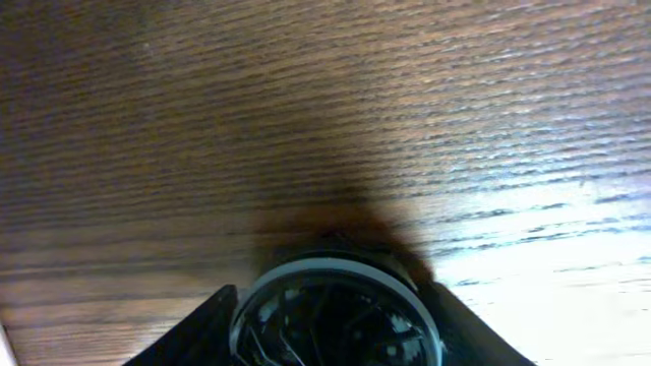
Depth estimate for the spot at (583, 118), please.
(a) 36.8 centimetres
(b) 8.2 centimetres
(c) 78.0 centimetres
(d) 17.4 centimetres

b

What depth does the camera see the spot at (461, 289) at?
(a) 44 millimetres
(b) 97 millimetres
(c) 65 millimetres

b

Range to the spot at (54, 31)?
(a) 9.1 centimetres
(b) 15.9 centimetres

a

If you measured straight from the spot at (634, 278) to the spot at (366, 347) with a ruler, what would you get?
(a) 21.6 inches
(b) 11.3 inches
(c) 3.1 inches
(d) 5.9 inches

c

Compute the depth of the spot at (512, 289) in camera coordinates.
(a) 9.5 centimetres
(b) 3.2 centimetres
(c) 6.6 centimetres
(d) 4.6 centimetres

a

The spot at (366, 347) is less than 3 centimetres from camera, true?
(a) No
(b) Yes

a

